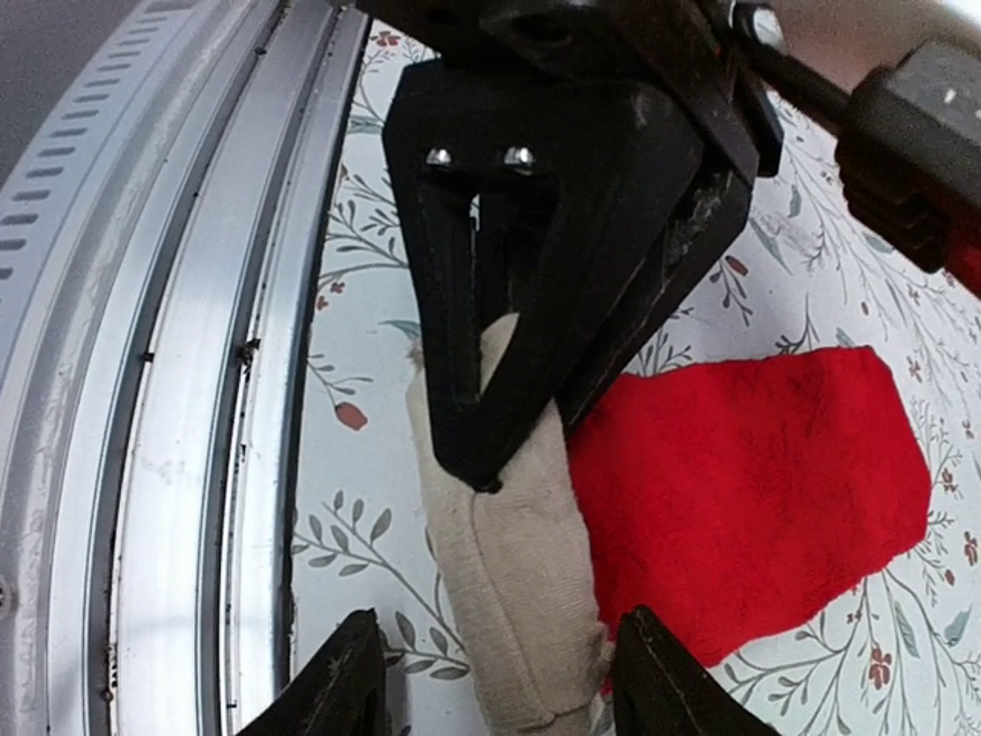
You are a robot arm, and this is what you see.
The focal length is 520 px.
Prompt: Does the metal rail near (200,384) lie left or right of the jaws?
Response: left

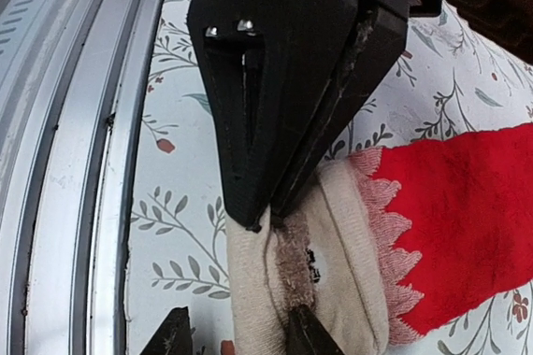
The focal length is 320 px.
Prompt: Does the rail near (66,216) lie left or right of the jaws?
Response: left

